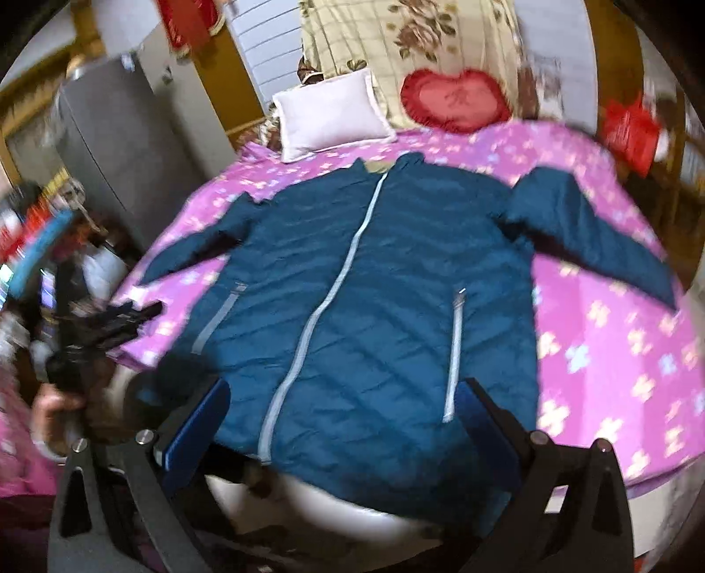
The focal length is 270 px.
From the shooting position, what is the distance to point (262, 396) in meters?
0.280

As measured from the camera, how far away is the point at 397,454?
0.698 ft

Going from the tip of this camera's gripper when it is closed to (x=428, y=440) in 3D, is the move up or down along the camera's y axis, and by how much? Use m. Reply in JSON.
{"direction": "down", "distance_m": 0.093}

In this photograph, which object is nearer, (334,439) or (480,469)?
(480,469)

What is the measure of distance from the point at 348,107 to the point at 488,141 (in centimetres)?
51.0

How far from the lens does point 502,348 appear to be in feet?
0.784

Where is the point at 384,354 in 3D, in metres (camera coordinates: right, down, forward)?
(0.048, 0.057, 0.283)

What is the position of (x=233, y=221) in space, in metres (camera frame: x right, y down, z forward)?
(-0.221, -0.164, 0.510)

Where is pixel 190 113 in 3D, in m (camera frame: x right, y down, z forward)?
(-1.009, -1.269, 1.281)

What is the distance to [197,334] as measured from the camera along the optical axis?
389 millimetres

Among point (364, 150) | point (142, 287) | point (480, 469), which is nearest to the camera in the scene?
point (480, 469)

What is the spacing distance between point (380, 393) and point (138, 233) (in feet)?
4.933

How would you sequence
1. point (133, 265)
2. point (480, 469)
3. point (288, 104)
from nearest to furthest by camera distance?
point (480, 469) → point (288, 104) → point (133, 265)

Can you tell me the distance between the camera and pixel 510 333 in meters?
0.246

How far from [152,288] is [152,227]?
2.933 feet

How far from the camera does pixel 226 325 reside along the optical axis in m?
0.373

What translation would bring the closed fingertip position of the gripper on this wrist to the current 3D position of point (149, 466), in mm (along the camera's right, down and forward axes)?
(-54, 9, -79)

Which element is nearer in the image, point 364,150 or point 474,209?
point 474,209

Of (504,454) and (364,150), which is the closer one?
(504,454)

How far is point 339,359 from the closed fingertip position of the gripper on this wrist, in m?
0.163

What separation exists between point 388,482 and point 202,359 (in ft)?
0.959

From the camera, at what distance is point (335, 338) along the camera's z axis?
0.307m

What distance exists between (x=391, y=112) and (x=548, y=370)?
1.093 m

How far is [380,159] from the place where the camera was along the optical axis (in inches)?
27.18

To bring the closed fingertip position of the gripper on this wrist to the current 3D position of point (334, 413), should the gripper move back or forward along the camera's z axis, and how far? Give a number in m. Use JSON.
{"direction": "forward", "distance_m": 0.122}

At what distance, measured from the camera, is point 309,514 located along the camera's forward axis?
524mm

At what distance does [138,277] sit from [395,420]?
0.829 m
